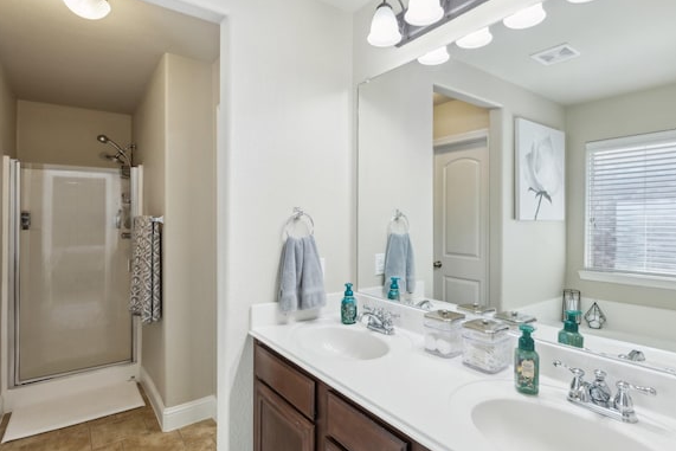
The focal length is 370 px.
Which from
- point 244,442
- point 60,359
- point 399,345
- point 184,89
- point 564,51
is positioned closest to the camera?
point 564,51

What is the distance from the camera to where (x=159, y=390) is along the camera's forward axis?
8.78 ft

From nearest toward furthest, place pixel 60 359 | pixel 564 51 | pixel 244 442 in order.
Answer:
pixel 564 51 → pixel 244 442 → pixel 60 359

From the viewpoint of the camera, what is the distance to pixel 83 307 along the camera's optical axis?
3.18m

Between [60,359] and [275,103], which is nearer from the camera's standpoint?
[275,103]

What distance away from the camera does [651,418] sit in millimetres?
881

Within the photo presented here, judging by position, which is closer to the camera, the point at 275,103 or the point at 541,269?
the point at 541,269

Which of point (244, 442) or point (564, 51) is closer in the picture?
point (564, 51)

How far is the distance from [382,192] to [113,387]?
2.79 m

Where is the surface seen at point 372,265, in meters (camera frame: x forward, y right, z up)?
(1.88, 0.18, -0.20)

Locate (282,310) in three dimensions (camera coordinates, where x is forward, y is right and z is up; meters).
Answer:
(1.68, -0.25, -0.38)

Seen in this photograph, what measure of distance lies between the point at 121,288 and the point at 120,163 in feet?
4.38

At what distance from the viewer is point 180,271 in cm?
252

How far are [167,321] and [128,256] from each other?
45.7 inches

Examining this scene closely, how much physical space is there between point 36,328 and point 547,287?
360 centimetres

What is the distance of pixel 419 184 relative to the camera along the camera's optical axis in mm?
1689

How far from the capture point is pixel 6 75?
2.72 m

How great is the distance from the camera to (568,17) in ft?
3.64

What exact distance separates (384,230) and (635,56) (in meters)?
1.15

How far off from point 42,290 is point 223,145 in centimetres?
246

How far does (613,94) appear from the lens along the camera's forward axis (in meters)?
1.03

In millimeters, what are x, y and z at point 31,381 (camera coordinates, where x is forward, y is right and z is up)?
(2916, -2309, -1177)

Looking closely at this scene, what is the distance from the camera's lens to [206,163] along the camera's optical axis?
261 centimetres
